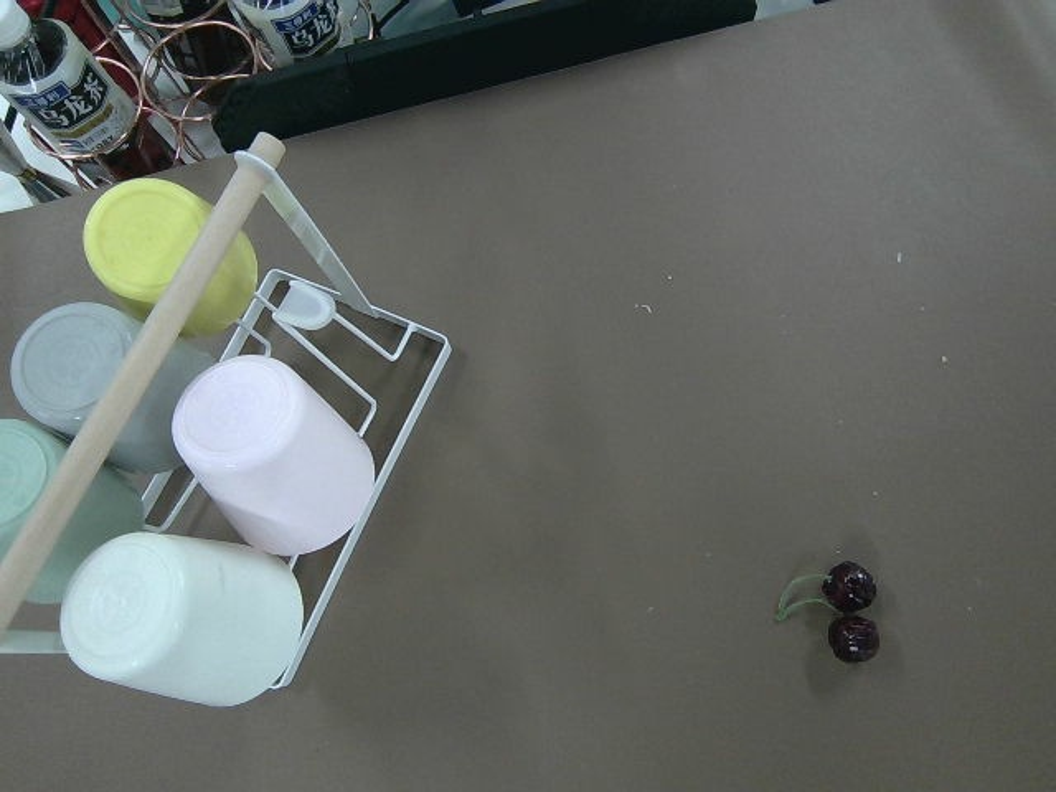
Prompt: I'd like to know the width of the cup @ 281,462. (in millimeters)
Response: Just about 64 millimeters.

